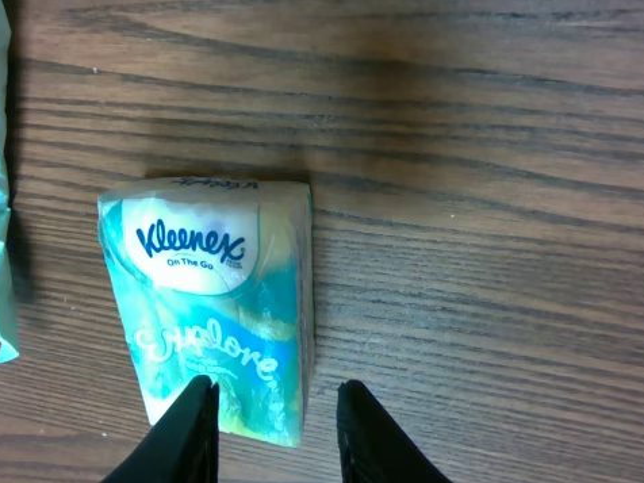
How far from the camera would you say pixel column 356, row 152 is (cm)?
That's 11.9 centimetres.
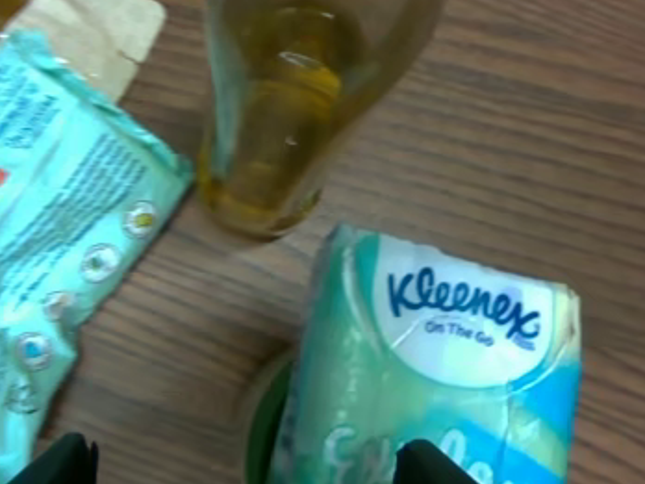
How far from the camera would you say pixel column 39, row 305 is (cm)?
That's 17.7 centimetres.
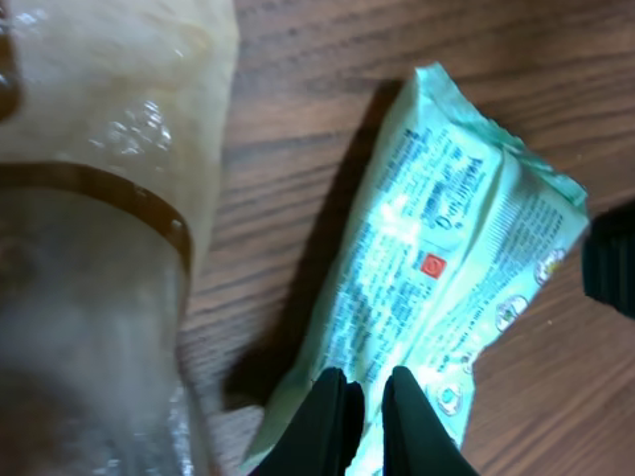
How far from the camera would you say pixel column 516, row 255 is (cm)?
That's 11.4 centimetres.
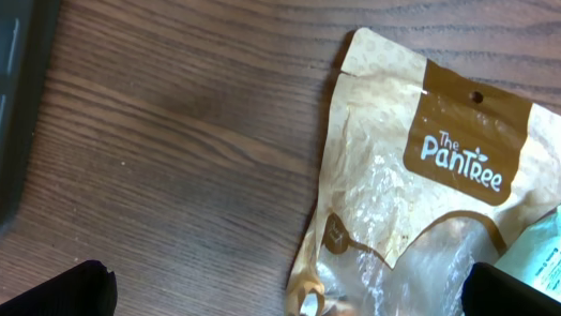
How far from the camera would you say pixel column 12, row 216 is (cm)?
That's 22.7 centimetres.
